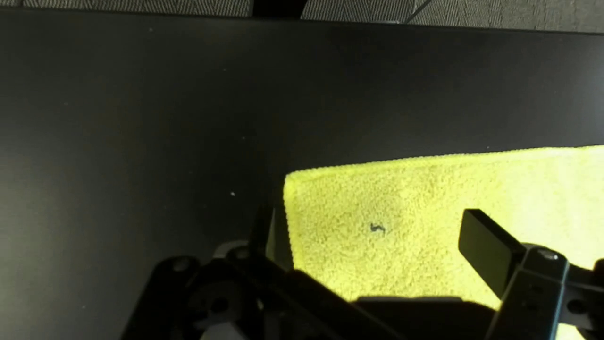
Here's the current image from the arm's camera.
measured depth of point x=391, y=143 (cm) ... 18.6
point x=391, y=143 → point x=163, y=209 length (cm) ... 12.0
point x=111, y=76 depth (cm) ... 15.6
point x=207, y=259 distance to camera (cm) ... 17.0
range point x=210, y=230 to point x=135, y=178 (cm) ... 4.2
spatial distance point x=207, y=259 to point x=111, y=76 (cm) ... 9.5
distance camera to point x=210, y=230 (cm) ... 17.0
